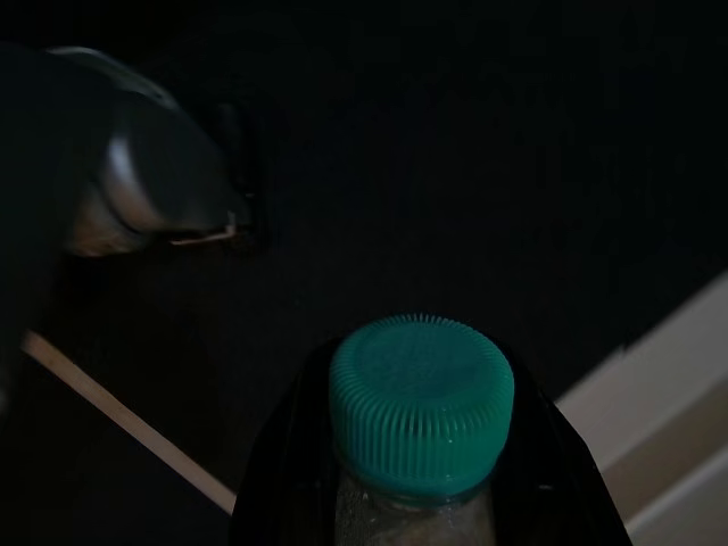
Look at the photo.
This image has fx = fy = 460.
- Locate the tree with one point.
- Not in frame.
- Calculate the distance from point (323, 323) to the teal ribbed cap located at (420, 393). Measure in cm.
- Around 56.1 cm.
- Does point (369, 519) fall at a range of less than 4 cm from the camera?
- No.
